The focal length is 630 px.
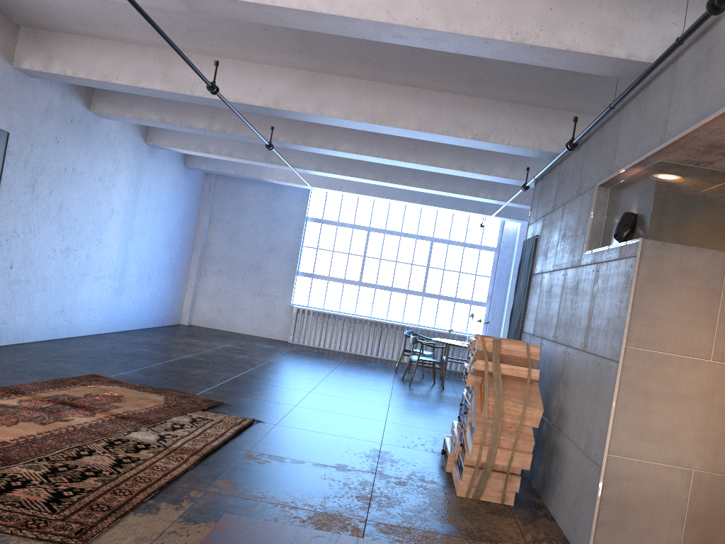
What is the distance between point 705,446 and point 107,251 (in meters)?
9.65

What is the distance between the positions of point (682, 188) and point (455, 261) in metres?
10.6

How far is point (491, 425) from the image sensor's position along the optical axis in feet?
16.2

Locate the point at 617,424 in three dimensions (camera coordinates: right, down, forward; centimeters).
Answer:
(146, 89, 401)

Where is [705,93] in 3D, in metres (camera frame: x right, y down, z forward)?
(1.72, -1.04, 3.41)

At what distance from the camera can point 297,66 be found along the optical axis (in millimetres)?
7347

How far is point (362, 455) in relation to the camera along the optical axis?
5805 mm

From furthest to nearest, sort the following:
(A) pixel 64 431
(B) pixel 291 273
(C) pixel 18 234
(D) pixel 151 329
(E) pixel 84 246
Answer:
(B) pixel 291 273 → (D) pixel 151 329 → (E) pixel 84 246 → (C) pixel 18 234 → (A) pixel 64 431

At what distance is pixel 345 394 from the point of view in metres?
8.88

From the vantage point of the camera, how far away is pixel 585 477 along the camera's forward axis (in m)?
4.33

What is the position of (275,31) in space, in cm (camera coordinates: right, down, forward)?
(-116, -259, 640)

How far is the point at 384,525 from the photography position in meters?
4.15

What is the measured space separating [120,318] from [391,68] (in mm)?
7429

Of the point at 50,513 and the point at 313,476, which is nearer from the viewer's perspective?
the point at 50,513

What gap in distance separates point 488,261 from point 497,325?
1.51 m

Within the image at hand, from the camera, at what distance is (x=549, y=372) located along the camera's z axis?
588 centimetres

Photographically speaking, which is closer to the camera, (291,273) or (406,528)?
(406,528)

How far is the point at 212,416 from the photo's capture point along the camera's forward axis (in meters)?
6.26

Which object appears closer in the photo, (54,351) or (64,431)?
(64,431)

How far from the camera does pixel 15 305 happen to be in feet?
27.6

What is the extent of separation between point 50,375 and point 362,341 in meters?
8.20

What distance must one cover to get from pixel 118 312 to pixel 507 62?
8482mm

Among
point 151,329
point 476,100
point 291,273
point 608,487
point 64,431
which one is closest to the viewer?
point 608,487
